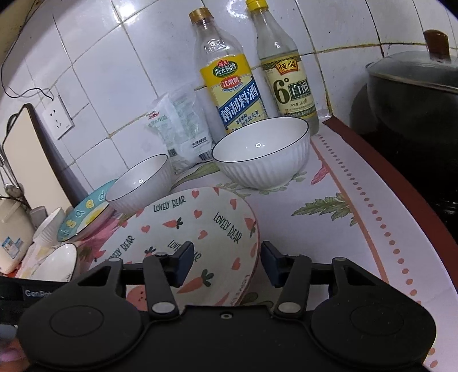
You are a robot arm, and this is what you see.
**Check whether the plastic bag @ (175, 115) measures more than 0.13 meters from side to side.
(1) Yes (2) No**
2

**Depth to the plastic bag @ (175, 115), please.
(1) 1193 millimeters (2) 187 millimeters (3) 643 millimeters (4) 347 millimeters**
4

